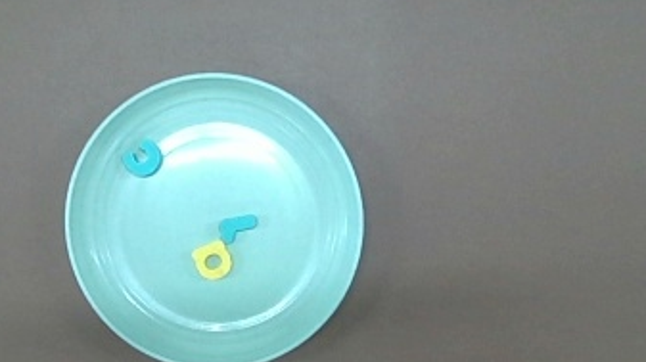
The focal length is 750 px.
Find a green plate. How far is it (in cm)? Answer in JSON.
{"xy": [246, 150], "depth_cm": 50.6}
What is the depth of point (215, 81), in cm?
48.4
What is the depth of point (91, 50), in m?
0.50
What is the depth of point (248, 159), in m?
0.51
